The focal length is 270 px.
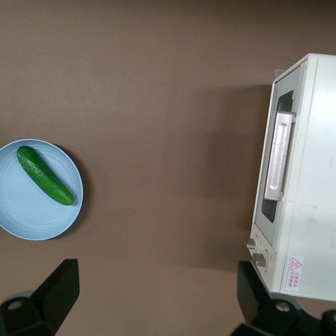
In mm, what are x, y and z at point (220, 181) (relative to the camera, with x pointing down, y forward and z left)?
(29, 594, -116)

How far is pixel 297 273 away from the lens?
0.392 metres

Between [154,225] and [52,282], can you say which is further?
[154,225]

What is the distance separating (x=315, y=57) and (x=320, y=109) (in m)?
0.071

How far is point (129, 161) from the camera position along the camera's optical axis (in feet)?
1.982

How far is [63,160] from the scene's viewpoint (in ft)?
1.976

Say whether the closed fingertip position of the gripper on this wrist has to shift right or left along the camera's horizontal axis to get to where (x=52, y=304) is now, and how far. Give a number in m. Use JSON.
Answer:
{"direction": "left", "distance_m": 0.045}

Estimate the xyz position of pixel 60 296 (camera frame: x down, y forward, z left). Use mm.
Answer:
(56, 119, 47)

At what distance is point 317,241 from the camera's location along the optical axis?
0.384m

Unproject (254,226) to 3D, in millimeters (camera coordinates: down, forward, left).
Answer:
(124, 556, -181)

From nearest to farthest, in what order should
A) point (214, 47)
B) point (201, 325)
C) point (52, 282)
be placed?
point (52, 282) → point (214, 47) → point (201, 325)

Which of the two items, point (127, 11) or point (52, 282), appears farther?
point (127, 11)

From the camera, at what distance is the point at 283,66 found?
561 mm

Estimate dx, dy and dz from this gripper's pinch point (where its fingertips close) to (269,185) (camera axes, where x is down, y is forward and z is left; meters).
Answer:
(-0.026, 0.250, -0.158)

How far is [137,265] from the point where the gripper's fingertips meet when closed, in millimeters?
504

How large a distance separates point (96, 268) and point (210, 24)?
59.9 cm

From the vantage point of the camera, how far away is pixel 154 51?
1.899ft

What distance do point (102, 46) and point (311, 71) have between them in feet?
1.400

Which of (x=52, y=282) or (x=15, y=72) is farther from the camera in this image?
(x=15, y=72)

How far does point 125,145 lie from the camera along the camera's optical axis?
60.2 centimetres

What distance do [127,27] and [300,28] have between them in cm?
36.4

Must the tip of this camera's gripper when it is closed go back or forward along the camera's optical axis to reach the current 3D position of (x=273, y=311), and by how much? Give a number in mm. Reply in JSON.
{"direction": "back", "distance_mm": 65}

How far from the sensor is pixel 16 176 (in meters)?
0.618

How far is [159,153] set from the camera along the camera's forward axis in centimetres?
59.8

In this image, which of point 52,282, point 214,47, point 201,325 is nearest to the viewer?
point 52,282

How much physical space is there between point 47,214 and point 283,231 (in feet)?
1.639

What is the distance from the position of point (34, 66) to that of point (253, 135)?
0.504 metres
